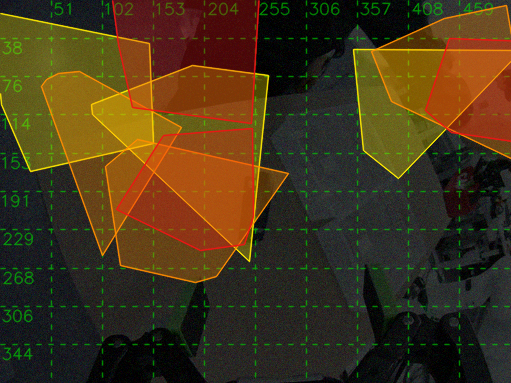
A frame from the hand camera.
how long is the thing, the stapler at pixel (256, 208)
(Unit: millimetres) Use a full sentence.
In the real world, the longest dimension of the stapler at pixel (256, 208) is about 117 mm.
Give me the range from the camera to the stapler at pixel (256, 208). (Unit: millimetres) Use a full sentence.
Along the camera's viewing axis, the stapler at pixel (256, 208) is 461 mm out.
